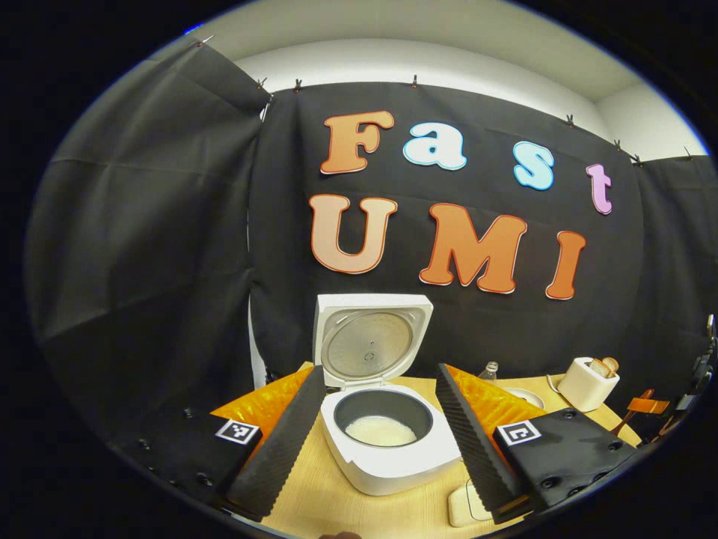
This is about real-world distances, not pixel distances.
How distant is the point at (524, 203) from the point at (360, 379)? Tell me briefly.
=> About 83 centimeters.
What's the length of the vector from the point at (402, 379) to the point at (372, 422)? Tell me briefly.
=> Close to 32 centimeters.
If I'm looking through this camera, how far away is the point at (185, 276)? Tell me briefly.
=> Around 63 centimeters.
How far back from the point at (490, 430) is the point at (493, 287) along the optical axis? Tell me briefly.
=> Looks like 68 centimeters.
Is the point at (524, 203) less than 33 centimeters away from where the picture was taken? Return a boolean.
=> False
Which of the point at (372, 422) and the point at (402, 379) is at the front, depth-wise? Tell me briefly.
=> Pretty sure it's the point at (372, 422).
